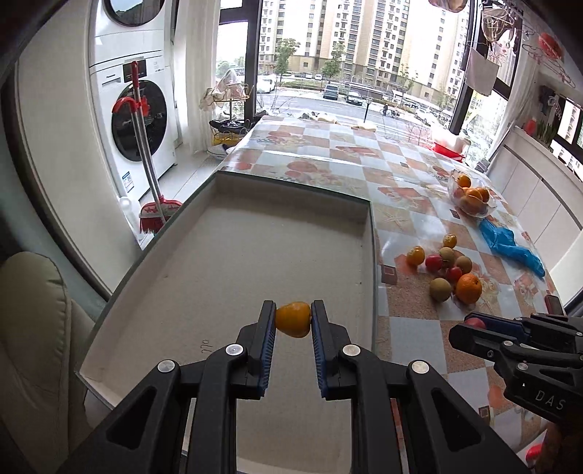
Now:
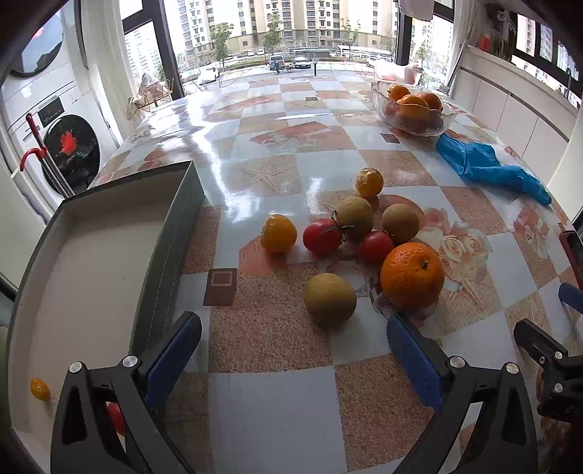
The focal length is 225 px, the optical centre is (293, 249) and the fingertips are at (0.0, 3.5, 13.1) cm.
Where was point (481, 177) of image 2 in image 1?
[502, 251]
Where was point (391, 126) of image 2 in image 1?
[455, 205]
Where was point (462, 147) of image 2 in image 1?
[495, 230]
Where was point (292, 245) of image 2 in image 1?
[421, 263]
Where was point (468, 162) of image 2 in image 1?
[497, 240]
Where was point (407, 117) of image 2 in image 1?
[468, 203]
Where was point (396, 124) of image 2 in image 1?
[459, 204]
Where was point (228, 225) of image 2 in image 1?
[384, 243]
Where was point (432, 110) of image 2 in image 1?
[484, 203]
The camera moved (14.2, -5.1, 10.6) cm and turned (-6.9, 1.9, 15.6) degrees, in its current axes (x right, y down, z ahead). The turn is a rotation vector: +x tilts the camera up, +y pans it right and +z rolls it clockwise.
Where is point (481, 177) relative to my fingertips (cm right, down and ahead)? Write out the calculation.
Same point in image 1: (502, 251)
Lens distortion: too large to triangulate
Estimated depth ≈ 17.6 cm
Right of the camera ≈ 20.9 cm
Down from the camera ≈ -8.1 cm
Offset = (right, down, depth) - fingertips = (20.9, -8.1, 17.6) - (0.0, 3.5, 13.1) = (20.9, -11.6, 4.5) cm
Between the fingers? no
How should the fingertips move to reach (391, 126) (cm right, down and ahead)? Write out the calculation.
Same point in image 1: (455, 205)
Lens distortion: too large to triangulate
Estimated depth ≈ 25.1 cm
Right of the camera ≈ 13.2 cm
Down from the camera ≈ -16.6 cm
Offset = (right, down, depth) - fingertips = (13.2, -16.6, 25.1) - (0.0, 3.5, 13.1) = (13.2, -20.1, 12.0) cm
Between the fingers? no
